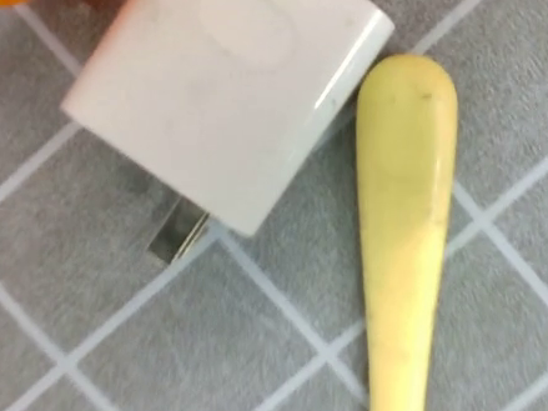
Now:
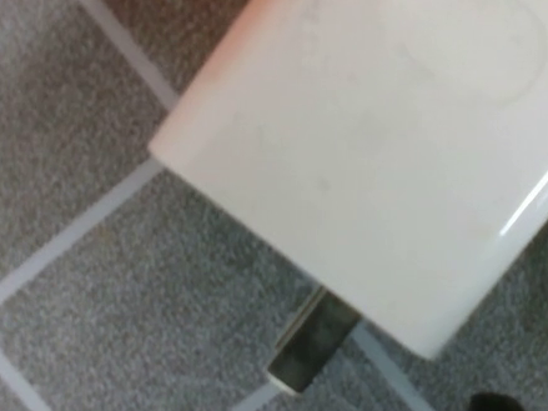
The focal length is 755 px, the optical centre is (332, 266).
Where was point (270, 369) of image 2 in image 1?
[150, 250]
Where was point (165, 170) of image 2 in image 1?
[82, 127]
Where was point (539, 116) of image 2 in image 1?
[298, 76]
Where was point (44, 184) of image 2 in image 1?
[1, 141]
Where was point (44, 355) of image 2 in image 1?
[5, 260]
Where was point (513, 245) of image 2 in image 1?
[290, 157]
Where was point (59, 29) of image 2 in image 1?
[8, 36]
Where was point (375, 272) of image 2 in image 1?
[204, 176]
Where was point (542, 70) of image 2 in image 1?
[297, 48]
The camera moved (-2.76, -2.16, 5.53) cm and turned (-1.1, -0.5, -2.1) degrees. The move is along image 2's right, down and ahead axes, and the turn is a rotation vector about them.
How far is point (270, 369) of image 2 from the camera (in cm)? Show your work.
In image 1: (150, 250)
Lens distortion: small
Without the rotation = (150, 250) rotated by (1.1, 0.5, 2.1) degrees = (158, 229)
Parallax in y = 229 − 369 = -140 px
Pixels from centre = 229 − 266 = -37 px
Depth = (focal length × move down − pixels from centre × move ahead) / parallax = (755 × (-2.16) − (-37) × 5.53) / (-140) = (-1630.8 − (-204.61)) / (-140) = -1426.19 / (-140) = 10.2 cm
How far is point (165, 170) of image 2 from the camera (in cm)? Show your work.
In image 1: (82, 127)
Lens distortion: small
Without the rotation = (82, 127) rotated by (1.1, 0.5, 2.1) degrees = (94, 103)
Parallax in x = 94 − 165 = -71 px
Pixels from centre = 94 − 332 = -238 px
Depth = (focal length × move right − pixels from centre × move ahead) / parallax = (755 × (-2.76) − (-238) × 5.53) / (-71) = (-2083.8 − (-1316.14)) / (-71) = -767.66 / (-71) = 10.8 cm
